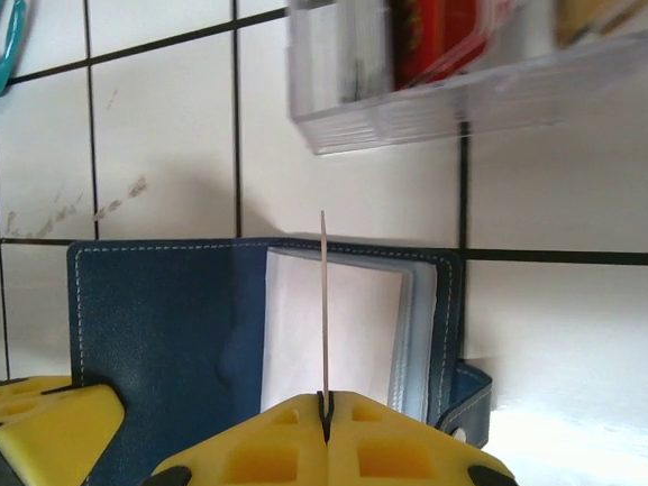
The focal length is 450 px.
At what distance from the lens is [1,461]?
0.416 ft

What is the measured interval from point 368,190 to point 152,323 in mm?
98

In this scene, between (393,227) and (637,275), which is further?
(393,227)

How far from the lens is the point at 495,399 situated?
159 mm

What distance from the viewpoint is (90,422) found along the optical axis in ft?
0.490

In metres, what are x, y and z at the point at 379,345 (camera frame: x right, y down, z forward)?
(0.021, 0.039, 0.167)

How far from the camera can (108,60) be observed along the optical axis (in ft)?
0.775

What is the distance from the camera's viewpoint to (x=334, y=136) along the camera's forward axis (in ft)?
0.585

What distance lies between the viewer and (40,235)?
27.2 cm

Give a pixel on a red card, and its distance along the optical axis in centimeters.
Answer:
[436, 28], 11.4 centimeters

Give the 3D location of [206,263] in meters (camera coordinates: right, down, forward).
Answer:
(-0.047, 0.008, 0.175)

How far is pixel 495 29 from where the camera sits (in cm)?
9.7

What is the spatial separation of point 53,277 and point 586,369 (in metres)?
0.283

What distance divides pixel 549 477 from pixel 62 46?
31.5 centimetres

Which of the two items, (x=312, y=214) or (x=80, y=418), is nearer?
(x=80, y=418)

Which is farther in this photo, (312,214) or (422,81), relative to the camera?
(312,214)

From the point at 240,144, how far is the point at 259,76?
1.19 inches

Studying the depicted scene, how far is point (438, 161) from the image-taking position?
0.164m
